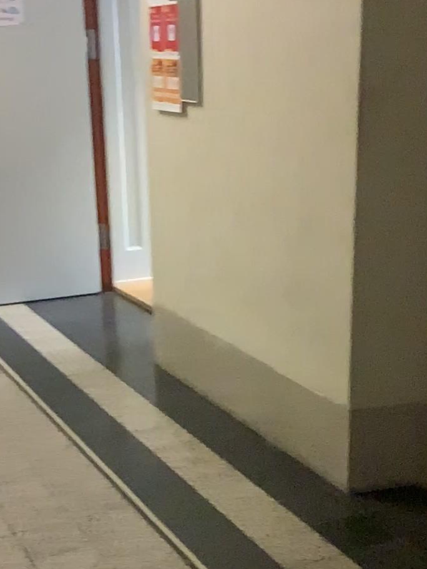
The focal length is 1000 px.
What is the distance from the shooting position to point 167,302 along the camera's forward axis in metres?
4.52

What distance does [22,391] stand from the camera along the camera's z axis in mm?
4385

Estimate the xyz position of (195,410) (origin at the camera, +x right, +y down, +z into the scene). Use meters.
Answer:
(-0.07, 0.52, 4.11)

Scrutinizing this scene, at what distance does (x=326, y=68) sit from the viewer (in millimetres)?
3138

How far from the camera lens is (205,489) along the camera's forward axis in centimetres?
337

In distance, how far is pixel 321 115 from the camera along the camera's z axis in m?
3.19

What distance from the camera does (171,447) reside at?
373 centimetres

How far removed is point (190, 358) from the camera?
4370 mm

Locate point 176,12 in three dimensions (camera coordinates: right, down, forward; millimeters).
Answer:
(-145, -1069, 4036)

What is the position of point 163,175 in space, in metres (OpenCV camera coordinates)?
(-0.22, -0.46, 4.31)

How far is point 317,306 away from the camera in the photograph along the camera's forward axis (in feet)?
11.0

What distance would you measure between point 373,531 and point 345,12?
5.14 feet

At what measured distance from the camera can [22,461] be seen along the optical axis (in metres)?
3.63
